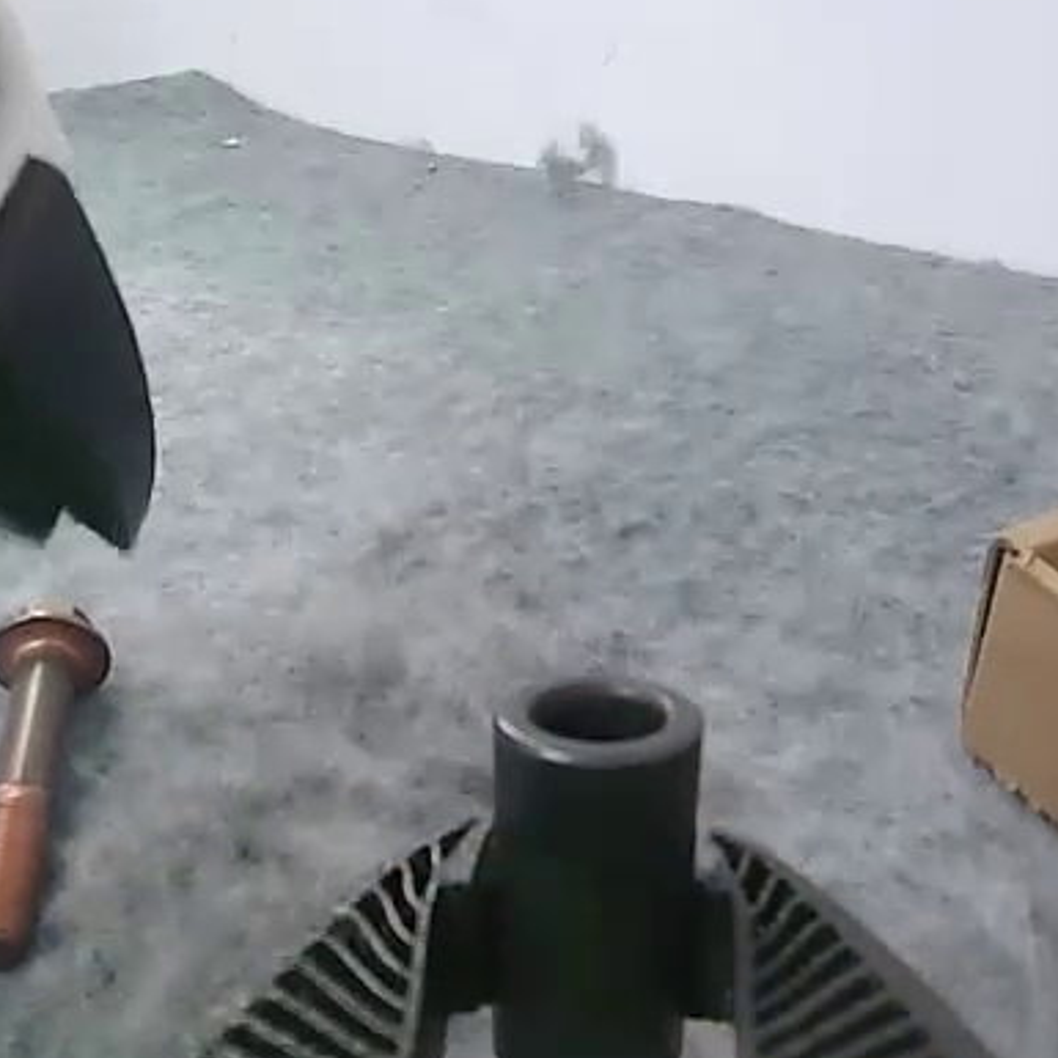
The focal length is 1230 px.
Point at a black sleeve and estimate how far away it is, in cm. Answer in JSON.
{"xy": [592, 869], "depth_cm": 11.0}
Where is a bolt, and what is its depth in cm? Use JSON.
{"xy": [20, 795], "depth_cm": 19.1}
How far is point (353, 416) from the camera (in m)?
0.317
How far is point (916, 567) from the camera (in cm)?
25.9
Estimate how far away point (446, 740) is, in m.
0.214
